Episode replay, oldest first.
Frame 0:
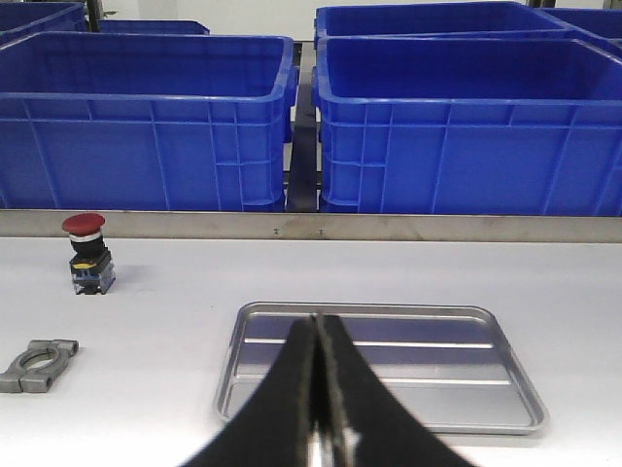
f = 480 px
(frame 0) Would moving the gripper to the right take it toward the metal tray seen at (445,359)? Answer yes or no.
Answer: Yes.
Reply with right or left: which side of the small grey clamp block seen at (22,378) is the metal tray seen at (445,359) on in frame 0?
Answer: right
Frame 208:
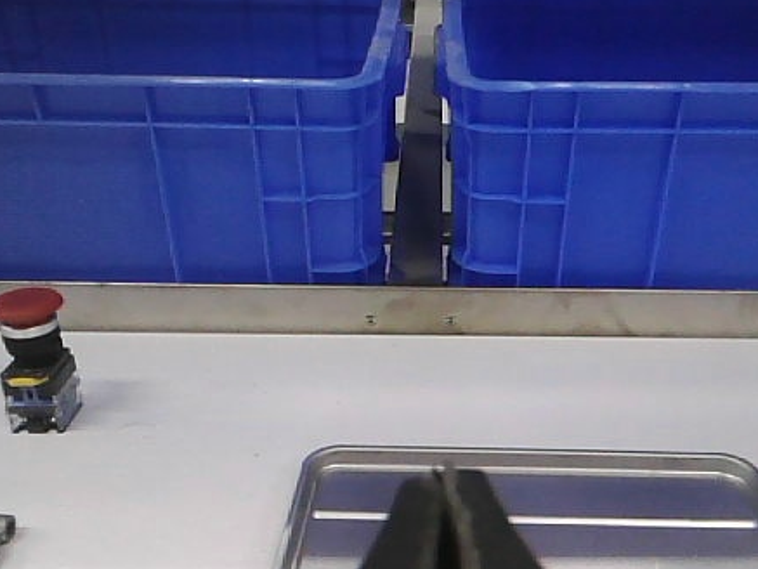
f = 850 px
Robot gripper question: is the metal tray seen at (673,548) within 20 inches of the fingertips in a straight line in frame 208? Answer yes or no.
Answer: Yes.
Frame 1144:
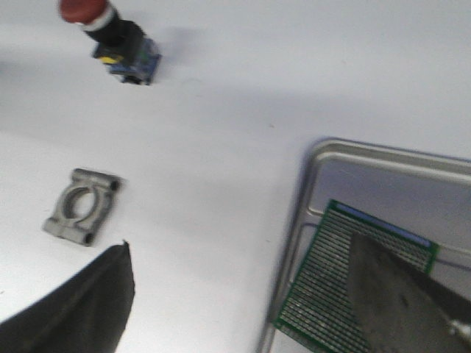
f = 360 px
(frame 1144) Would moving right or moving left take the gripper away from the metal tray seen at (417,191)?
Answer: left
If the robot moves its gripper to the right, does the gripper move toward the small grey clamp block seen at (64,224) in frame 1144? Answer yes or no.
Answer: No.
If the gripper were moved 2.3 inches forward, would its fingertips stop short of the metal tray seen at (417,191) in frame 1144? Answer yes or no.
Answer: Yes.
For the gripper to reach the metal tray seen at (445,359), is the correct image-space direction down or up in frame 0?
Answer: down
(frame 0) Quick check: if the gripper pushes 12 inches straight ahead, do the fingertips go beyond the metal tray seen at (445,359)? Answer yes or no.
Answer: Yes.
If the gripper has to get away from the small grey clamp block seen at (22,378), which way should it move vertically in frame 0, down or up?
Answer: up
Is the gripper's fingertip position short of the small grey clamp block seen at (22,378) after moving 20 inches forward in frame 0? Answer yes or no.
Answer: No.
